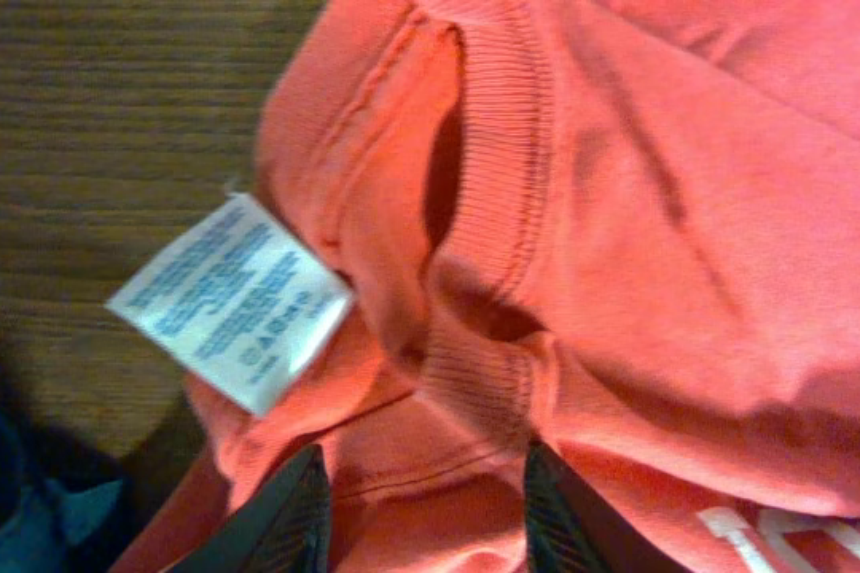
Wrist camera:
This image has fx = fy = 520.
Prompt: In the gripper's frame of reference, is the white tag up or down from the jaws' axis, and how much, in mm? Format: JSON Use signs: + is up.
Response: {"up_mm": 24}

Prompt: The gripper must shift which way to line up with the white tag, left or right? Format: JSON
Response: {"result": "left"}

Prompt: How far ahead of your fingertips is the white tag, counting only the way the gripper faces, in mm? Format: JSON
Response: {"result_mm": 21}

